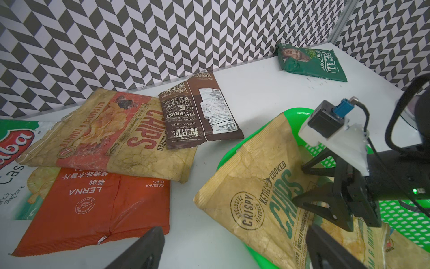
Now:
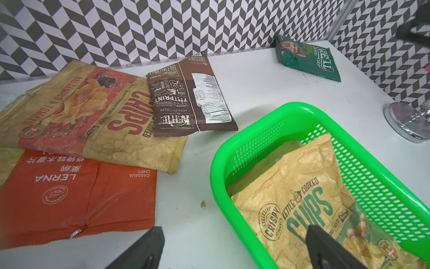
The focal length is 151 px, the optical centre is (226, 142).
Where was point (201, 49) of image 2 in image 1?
[207, 66]
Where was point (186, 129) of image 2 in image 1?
[195, 140]
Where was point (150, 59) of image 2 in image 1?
[161, 80]
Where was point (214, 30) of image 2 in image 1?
[217, 48]
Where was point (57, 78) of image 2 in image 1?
[85, 104]
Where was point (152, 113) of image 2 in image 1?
[164, 128]
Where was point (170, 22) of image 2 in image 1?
[178, 45]
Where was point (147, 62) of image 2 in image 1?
[159, 83]
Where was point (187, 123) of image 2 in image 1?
[196, 135]
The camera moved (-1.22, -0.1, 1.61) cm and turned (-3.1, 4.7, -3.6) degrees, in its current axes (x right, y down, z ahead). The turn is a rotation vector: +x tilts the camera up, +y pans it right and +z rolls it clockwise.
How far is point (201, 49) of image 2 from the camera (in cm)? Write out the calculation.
Match in image 1: (207, 66)
Lens distortion: small, but non-square pixels can throw off triangulation
Depth ≈ 45.6 cm
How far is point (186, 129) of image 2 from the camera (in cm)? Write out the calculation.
Match in image 1: (195, 140)
Lens distortion: small
Without the rotation = (195, 140) rotated by (3.1, -4.7, 3.6) degrees = (182, 129)
Disparity in x = 182 - 186 = -4 px, too small to triangulate
Depth ≈ 29.1 cm
